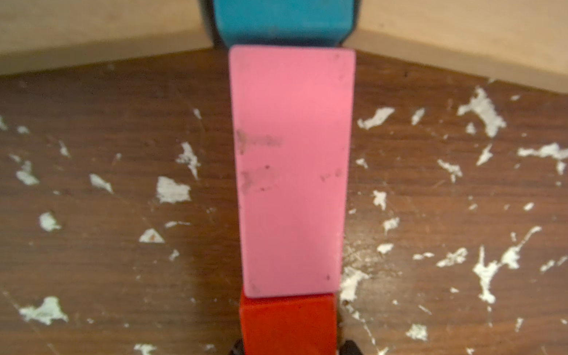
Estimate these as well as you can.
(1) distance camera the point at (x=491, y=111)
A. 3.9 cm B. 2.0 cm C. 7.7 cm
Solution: C
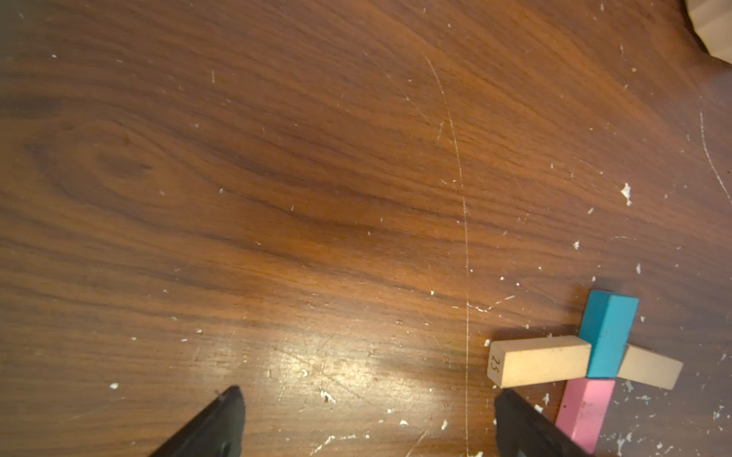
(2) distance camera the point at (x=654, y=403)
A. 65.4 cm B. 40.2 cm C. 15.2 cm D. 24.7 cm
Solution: D
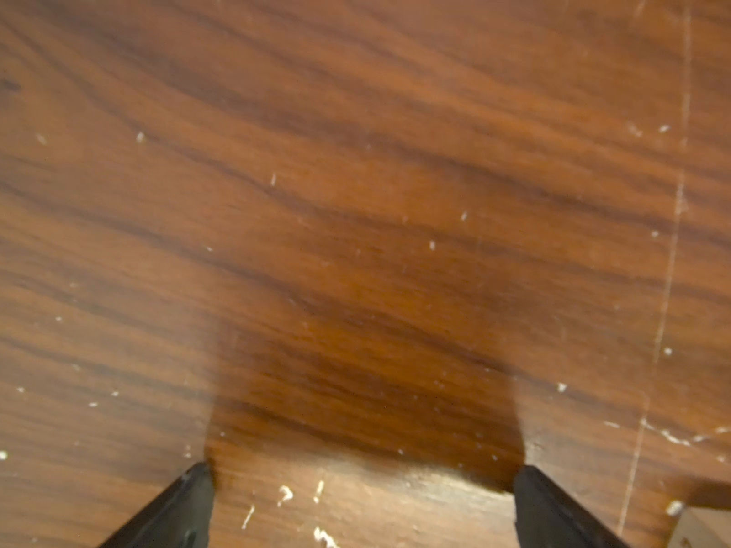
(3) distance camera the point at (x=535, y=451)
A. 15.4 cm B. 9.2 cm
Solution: B
